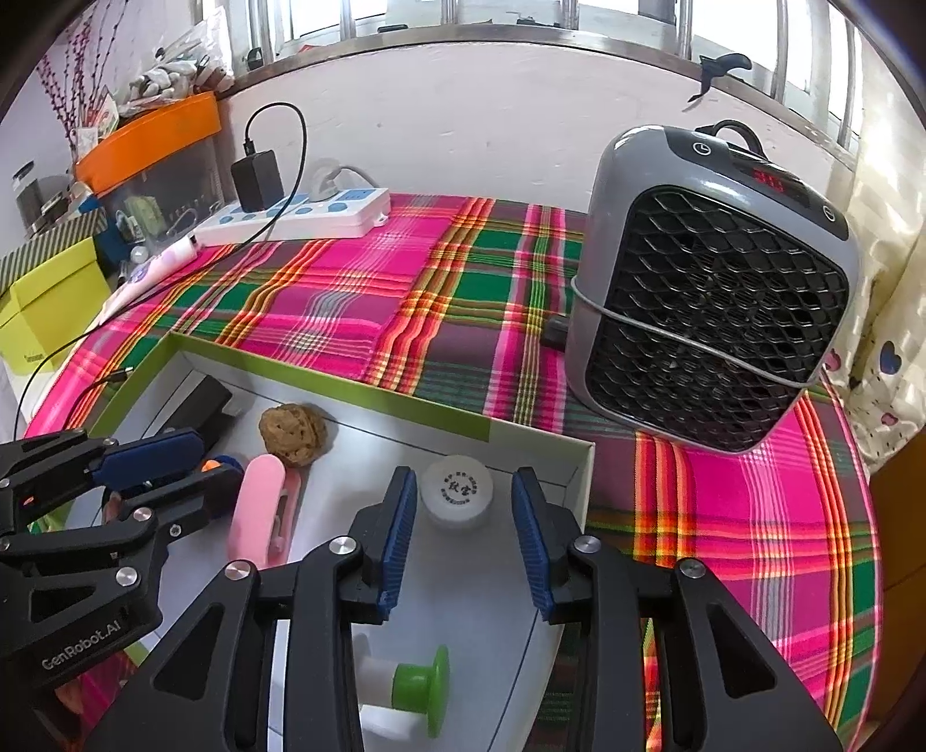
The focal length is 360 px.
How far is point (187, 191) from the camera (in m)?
0.356
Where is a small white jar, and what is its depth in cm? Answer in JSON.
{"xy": [458, 499], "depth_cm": 11.9}
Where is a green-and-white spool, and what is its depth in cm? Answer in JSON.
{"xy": [405, 689], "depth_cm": 7.3}
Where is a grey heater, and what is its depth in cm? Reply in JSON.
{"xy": [712, 324], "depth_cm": 9.9}
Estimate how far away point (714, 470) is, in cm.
14.0
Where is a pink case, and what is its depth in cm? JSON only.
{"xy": [261, 509], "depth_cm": 11.0}
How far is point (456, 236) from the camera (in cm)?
29.0
